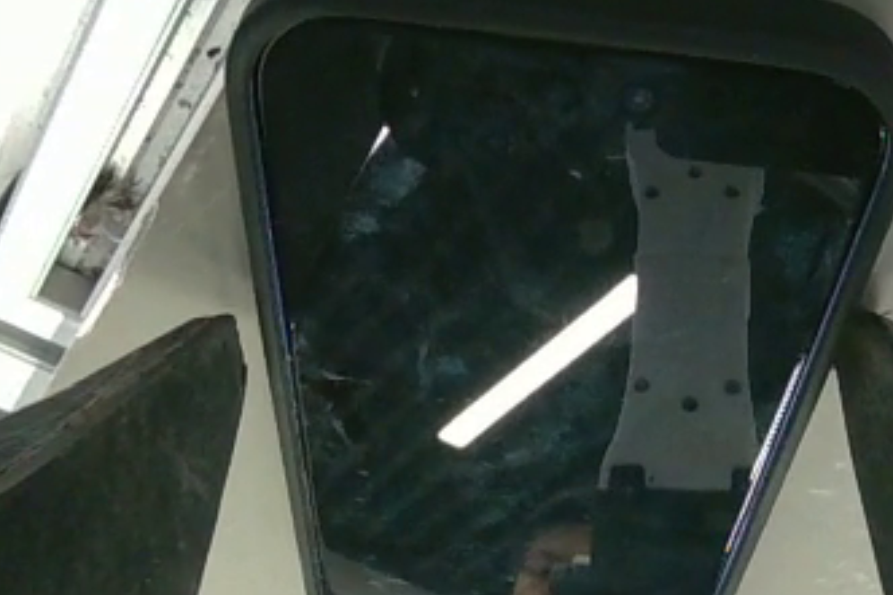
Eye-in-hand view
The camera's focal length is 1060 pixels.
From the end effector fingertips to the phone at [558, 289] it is 1.9 cm.
